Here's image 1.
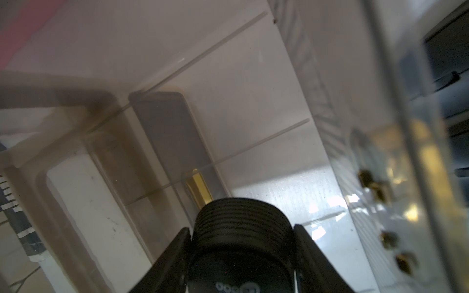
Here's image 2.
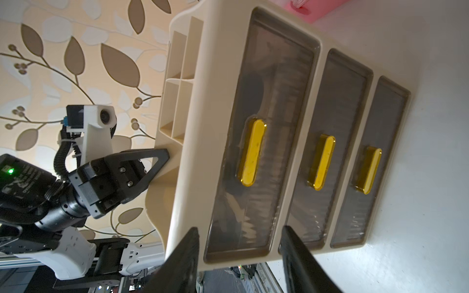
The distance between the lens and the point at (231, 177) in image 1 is 7.6 inches.
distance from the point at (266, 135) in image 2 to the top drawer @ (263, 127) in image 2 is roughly 0.4 inches
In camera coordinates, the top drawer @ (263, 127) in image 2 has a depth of 5.1 inches.
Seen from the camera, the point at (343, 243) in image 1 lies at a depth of 7.0 inches.
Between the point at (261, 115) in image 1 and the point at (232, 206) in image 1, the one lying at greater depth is the point at (261, 115) in image 1.
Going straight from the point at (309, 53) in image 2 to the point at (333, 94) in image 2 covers 1.8 inches.
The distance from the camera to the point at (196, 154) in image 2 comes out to 4.6 inches.
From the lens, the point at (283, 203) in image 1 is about 7.3 inches away.
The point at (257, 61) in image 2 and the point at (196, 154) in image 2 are 3.1 inches apart.
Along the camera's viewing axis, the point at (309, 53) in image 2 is 5.4 inches out.
